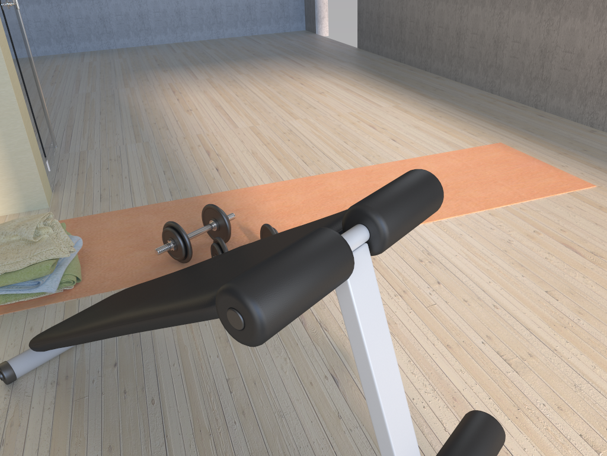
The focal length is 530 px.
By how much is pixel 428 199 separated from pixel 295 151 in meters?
2.40

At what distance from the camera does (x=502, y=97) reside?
4.03m

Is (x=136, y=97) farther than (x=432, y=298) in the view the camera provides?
Yes

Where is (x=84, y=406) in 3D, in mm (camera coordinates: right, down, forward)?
(-600, 488, 1440)

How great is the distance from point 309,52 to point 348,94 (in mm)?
2106

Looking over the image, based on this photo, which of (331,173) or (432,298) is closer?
(432,298)

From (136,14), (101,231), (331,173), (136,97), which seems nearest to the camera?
(101,231)

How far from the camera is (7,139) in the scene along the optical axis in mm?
2426

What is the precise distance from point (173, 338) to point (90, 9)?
6.55m

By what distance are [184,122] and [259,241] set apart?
118 inches

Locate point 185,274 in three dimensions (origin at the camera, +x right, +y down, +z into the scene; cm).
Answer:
(-26, 10, 114)

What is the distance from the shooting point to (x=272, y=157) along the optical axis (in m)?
3.11

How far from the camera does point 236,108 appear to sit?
13.5ft

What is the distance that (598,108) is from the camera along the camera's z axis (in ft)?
10.6

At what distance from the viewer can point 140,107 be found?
14.1ft

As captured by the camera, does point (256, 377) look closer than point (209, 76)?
Yes

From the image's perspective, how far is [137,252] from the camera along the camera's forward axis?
7.13 feet

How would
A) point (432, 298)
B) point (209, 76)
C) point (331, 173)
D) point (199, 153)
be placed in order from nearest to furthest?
point (432, 298) < point (331, 173) < point (199, 153) < point (209, 76)

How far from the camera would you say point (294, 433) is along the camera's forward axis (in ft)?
4.36

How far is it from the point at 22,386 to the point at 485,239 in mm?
1723

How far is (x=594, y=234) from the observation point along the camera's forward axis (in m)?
2.13

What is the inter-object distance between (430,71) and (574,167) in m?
2.45

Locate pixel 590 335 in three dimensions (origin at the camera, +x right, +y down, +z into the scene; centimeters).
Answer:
(87, 33, 160)
